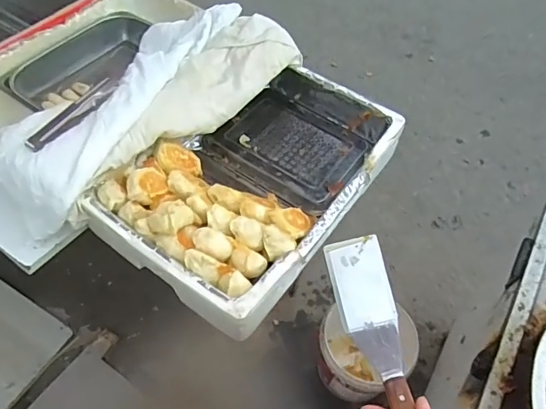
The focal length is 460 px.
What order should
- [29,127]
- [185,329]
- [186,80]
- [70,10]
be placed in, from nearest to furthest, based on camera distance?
1. [29,127]
2. [186,80]
3. [70,10]
4. [185,329]

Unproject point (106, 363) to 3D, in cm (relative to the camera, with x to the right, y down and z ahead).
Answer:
(-52.7, 50.2, 145.2)

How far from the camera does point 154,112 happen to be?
0.917 metres

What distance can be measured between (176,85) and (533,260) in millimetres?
832

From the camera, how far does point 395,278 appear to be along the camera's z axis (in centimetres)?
174.0

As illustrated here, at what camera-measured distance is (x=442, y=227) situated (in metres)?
1.835

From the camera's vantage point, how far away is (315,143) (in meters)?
1.063

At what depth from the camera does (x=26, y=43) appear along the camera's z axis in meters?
1.070

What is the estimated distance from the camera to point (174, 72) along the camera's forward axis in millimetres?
1019

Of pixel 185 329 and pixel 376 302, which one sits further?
pixel 185 329

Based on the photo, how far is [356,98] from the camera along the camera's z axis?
1.051m

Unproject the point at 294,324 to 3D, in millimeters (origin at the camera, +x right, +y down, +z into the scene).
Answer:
(70, 391, 1493)

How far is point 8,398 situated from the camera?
4.458ft

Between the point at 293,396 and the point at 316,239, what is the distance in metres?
0.765

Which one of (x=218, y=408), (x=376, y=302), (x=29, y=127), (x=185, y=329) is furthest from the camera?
(x=185, y=329)

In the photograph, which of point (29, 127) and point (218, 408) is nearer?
point (29, 127)

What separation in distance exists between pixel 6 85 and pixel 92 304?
80.1cm

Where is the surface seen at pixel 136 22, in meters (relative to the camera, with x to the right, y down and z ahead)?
(-0.370, -0.494, 1.248)

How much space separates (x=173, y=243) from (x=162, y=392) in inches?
32.21

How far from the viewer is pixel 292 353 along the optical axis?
4.743 feet

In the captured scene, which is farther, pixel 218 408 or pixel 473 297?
pixel 473 297

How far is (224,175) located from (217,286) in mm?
303

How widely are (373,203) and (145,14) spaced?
111.7 cm
